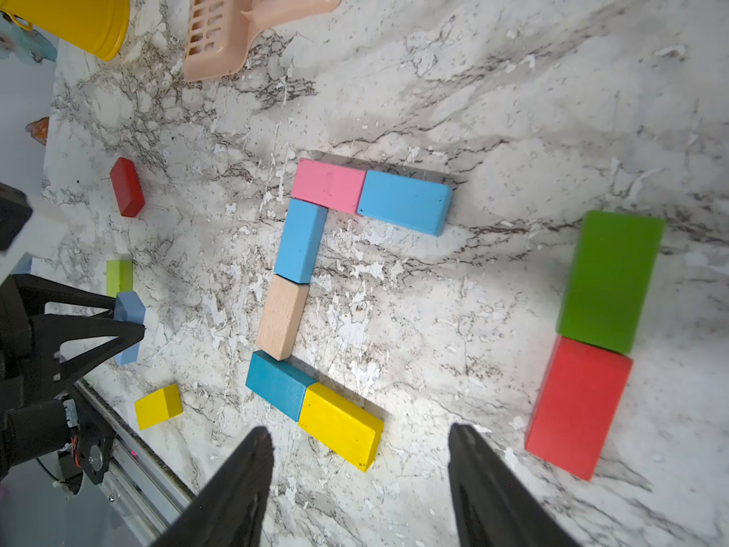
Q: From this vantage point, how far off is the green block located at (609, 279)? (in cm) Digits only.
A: 15.1
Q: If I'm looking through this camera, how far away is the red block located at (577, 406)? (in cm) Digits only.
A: 15.6
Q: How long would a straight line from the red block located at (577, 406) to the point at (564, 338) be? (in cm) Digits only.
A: 3.1
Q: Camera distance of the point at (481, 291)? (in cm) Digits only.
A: 19.0
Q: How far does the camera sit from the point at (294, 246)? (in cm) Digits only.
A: 23.6
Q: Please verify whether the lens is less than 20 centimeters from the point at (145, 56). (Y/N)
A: N.
